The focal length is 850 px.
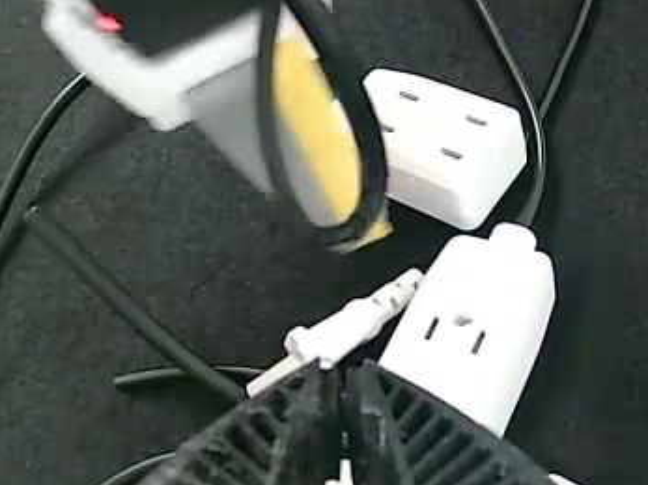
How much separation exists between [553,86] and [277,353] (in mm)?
108

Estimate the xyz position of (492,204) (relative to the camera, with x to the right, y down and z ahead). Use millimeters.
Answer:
(44, -10, 221)

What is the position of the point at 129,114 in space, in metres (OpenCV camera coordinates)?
(-0.059, -0.039, 0.268)

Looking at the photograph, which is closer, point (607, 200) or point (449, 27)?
point (607, 200)

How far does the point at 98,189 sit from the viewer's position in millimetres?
258

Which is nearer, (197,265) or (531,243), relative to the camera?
(531,243)

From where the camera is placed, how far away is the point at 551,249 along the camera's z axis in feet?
0.715

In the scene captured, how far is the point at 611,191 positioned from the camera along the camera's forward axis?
22.2cm

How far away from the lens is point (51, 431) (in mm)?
226

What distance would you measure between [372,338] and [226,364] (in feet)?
0.131

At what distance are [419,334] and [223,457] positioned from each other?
0.090 m

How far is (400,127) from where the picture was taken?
222 millimetres

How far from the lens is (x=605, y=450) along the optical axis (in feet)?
0.632

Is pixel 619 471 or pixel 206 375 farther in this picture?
pixel 206 375

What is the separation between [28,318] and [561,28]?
0.568 ft

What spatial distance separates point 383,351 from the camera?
21.4cm

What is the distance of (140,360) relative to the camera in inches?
9.02

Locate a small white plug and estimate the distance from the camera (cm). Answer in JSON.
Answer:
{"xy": [355, 327], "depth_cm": 20.7}
